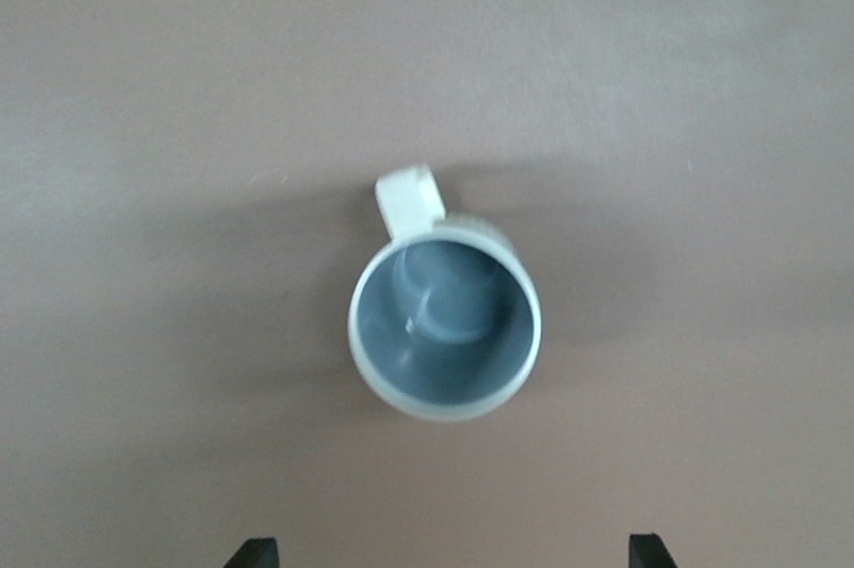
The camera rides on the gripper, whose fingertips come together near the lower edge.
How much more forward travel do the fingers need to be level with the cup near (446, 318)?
About 19.9 centimeters.
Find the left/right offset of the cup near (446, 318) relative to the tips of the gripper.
Left: 1.7 centimeters.
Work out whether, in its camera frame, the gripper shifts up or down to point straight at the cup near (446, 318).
Up.
